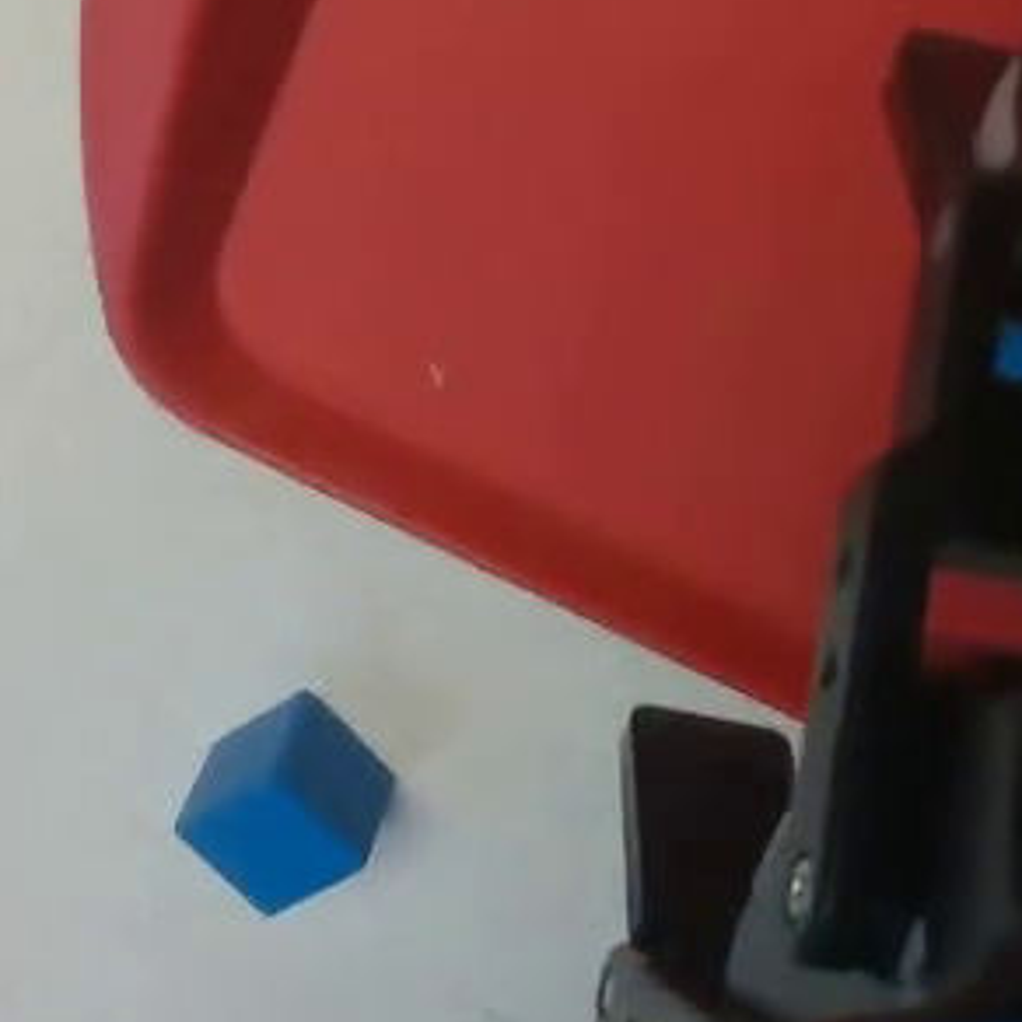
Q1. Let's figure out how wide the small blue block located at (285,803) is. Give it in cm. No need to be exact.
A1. About 4 cm.

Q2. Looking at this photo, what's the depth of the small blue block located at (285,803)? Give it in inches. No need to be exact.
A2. About 17 in.

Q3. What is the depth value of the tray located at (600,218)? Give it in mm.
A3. About 367 mm.

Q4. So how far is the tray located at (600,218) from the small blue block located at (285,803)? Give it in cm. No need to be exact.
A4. About 13 cm.

